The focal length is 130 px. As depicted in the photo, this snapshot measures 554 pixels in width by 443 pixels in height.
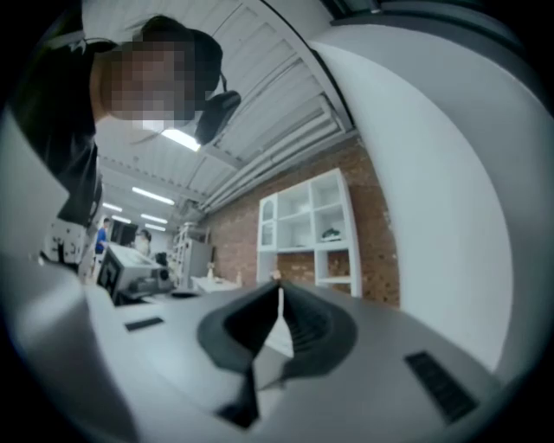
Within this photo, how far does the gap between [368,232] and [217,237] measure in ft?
10.014

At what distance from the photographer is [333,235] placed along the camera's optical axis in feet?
3.080

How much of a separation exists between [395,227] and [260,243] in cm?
127.0

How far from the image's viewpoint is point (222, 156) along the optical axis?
2014 millimetres

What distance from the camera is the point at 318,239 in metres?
1.065

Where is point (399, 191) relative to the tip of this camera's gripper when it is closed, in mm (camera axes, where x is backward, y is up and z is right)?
(-355, 174, 553)

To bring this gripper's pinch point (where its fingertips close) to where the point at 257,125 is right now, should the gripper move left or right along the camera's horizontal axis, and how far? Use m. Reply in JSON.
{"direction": "left", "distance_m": 0.300}

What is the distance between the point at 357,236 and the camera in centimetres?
106.8

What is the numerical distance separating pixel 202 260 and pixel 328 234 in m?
2.872

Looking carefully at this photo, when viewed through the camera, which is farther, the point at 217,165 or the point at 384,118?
the point at 217,165

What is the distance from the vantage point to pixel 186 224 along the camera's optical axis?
317.1cm

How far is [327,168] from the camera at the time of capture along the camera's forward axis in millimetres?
1477

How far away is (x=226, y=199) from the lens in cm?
284.2

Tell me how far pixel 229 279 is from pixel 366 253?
224.9 centimetres

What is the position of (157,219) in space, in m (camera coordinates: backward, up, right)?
(-4.676, -0.045, -5.564)

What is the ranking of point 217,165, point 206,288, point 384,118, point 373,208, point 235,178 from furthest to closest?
point 217,165 → point 235,178 → point 206,288 → point 373,208 → point 384,118

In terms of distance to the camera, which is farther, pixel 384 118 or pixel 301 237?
pixel 301 237

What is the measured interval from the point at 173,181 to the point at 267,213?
302.1 centimetres

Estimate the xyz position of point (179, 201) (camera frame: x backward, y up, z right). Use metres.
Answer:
(-3.693, 0.570, -3.290)

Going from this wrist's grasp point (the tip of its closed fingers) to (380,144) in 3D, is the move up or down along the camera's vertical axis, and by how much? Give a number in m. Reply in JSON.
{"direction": "up", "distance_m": 0.435}

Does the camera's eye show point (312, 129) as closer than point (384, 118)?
No

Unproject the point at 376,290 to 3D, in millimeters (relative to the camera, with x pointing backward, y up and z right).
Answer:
(-846, -592, 797)

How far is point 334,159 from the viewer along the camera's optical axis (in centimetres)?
143.4

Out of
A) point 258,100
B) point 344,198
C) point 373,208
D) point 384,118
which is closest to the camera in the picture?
point 384,118

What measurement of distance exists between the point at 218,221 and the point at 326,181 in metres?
2.921

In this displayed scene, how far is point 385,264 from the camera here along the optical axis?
2.812 feet

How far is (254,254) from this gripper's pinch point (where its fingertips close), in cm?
193.7
